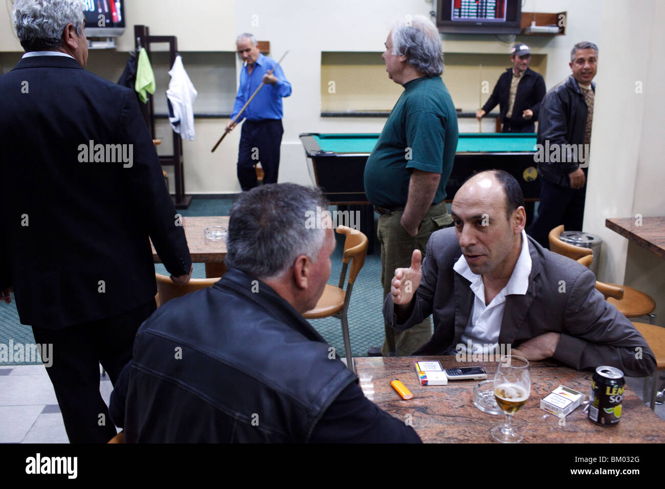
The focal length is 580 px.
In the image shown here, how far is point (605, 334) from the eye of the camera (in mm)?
1624

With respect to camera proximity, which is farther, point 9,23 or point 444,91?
point 9,23

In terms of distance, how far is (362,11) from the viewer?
6.72 m

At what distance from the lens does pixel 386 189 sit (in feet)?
8.97

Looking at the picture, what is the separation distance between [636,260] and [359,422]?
288 centimetres

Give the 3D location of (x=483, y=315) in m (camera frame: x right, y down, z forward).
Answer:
(0.46, 0.22, 1.78)

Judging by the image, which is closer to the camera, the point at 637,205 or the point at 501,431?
the point at 501,431

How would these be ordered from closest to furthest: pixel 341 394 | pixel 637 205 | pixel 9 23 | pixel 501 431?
pixel 341 394 < pixel 501 431 < pixel 637 205 < pixel 9 23

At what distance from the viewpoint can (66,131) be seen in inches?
69.7

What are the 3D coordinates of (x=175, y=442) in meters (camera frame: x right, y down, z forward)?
(-0.29, 0.36, 1.05)

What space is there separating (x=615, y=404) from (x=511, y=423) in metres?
0.23

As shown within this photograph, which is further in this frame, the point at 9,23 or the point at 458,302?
the point at 9,23

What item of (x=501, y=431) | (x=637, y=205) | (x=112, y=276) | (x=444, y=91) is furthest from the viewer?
(x=637, y=205)

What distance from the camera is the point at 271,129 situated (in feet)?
19.1

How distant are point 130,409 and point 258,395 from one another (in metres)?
0.34

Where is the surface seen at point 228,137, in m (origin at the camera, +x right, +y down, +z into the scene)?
(-1.25, -1.28, 6.96)

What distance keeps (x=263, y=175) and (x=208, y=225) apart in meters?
2.94

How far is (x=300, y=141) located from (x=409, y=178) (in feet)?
14.9

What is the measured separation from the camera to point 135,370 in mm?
1123

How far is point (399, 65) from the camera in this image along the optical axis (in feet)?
8.72

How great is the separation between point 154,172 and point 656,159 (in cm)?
275

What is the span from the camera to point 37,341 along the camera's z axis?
1987 millimetres

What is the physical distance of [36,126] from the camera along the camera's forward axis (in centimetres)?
176
